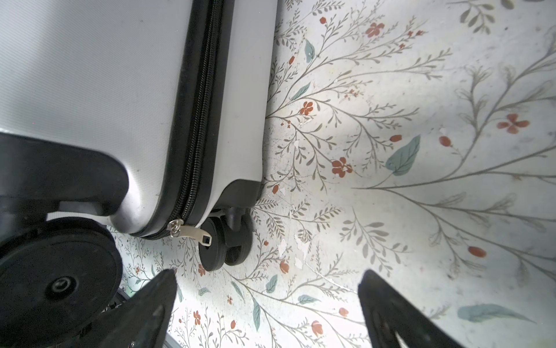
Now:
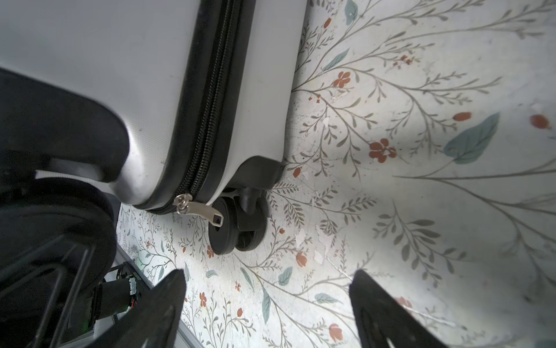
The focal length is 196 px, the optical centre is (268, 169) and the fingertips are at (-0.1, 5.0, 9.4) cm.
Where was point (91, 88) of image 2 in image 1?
[96, 142]
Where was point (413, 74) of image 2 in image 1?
[359, 105]
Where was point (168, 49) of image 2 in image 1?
[158, 102]
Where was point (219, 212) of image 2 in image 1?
[207, 233]
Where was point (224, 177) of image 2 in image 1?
[210, 201]
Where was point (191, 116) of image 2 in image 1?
[179, 154]
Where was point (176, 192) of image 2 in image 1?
[169, 218]
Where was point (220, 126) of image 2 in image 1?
[205, 159]
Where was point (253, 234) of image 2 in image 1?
[241, 248]
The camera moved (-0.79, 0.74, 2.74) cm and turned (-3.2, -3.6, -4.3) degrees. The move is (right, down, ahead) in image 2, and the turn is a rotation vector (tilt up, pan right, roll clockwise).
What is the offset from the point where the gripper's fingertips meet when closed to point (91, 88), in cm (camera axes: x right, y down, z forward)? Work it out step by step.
Same point in image 1: (96, 142)
Lens distortion: small, but non-square pixels can throw off triangulation
Estimated depth ≈ 9.1 cm
Right of the camera ≈ -8.3 cm
Down from the camera ≈ -3.5 cm
Offset = (right, down, depth) − fingertips = (-8.3, -3.5, 9.1) − (-0.1, 5.0, 9.4) = (-8.2, -8.5, -0.3) cm
Would closing now pinch that exact spot? no
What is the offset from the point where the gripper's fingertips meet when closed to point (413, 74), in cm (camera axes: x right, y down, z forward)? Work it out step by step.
Same point in image 1: (359, 105)
Lens distortion: small
Without the rotation = (359, 105) rotated by (3.2, 3.6, 4.3) degrees = (382, 98)
Parallax in x = 382 − 413 = -31 px
Pixels from centre = 382 − 268 = 114 px
Depth = (focal length × move right − pixels from centre × move ahead) / parallax = (196 × (-0.79) − 114 × 2.74) / (-31) = (-154.84 − 312.36) / (-31) = -467.2 / (-31) = 15.1 cm
Right of the camera ≈ 11.3 cm
Down from the camera ≈ -6.9 cm
Offset = (right, down, depth) − fingertips = (11.3, -6.9, 15.1) − (-0.1, 5.0, 9.4) = (11.4, -11.9, 5.7) cm
Would closing now pinch that exact spot? no
